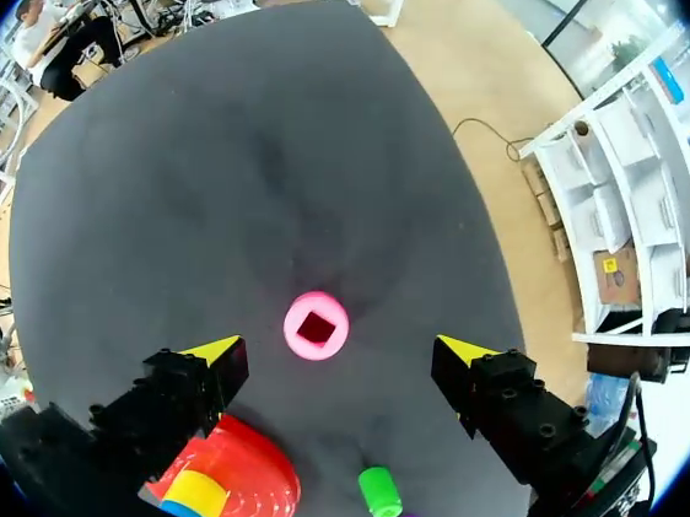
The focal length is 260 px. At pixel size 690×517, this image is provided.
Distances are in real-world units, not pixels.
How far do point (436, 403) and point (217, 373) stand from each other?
18.0 centimetres

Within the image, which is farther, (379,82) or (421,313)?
(379,82)

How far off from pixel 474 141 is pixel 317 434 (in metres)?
1.281

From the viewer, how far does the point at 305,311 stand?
13.3 centimetres

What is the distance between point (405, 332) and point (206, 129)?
0.244 m

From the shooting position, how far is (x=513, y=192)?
102.0cm

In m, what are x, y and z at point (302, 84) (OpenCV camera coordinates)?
(-0.041, -0.166, 0.205)

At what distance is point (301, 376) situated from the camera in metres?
0.178

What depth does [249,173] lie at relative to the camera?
191 millimetres

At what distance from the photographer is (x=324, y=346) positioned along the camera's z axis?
135 millimetres

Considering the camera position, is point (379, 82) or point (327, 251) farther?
point (379, 82)

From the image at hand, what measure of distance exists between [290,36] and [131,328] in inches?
13.53

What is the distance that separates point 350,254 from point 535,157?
1.392 m

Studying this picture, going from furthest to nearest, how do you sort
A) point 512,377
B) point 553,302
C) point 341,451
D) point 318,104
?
point 553,302 → point 318,104 → point 341,451 → point 512,377

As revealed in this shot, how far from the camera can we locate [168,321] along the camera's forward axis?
0.170 metres

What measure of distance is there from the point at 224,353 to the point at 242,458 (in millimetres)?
132

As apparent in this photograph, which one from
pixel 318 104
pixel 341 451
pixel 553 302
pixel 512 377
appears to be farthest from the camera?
pixel 553 302

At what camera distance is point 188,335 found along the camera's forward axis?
0.562 feet

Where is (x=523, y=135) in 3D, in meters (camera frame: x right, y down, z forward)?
(1.005, -0.684, 1.084)

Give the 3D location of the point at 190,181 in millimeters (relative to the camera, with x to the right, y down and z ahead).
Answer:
(-131, -64, 185)

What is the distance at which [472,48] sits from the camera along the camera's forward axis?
1169 mm

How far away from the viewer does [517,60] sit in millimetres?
1224

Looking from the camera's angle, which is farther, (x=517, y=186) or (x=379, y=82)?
(x=517, y=186)
